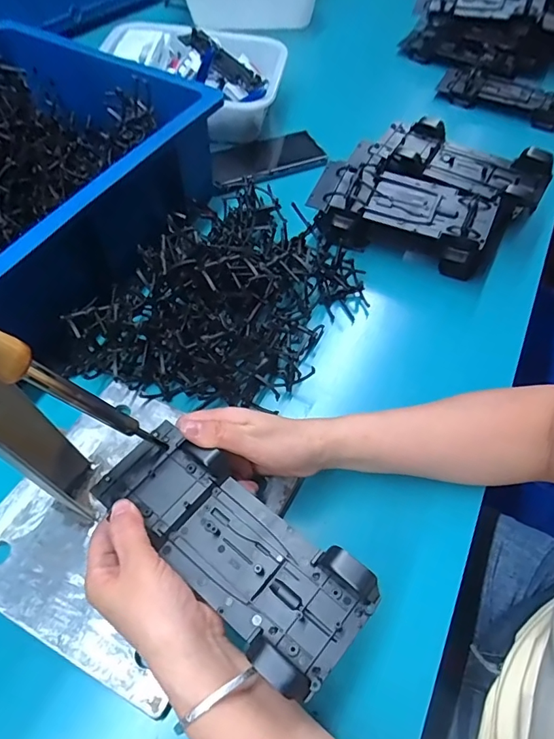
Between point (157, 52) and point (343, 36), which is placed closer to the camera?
point (157, 52)

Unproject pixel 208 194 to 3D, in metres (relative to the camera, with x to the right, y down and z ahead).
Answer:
(-0.084, -0.215, 0.613)

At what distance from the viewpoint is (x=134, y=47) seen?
2.049 ft

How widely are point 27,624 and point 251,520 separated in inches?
6.80

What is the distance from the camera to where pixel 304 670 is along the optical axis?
24.0cm

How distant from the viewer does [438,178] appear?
517mm

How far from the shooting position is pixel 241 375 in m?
0.418

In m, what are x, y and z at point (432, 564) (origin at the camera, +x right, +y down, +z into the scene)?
(0.123, 0.156, 0.341)

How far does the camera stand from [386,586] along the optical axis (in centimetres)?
33.7

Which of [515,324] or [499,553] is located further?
[515,324]

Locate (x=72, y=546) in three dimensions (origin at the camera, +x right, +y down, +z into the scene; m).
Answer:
(-0.153, 0.134, 0.341)

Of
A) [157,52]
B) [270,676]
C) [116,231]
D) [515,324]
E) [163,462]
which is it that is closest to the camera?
[270,676]

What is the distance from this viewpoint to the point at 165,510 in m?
0.299

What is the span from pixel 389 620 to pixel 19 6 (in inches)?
35.88

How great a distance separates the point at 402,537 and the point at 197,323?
0.863 ft

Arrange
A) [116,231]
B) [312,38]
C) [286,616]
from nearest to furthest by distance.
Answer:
[286,616]
[116,231]
[312,38]

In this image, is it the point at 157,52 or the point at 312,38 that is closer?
the point at 157,52

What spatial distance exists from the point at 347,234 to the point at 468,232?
12.8 centimetres

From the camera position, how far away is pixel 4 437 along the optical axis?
323 millimetres

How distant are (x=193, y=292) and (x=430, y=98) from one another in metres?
0.521

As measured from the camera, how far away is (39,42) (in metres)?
0.561

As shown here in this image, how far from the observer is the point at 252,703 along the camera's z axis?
0.759ft

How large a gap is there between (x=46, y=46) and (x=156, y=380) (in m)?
0.406
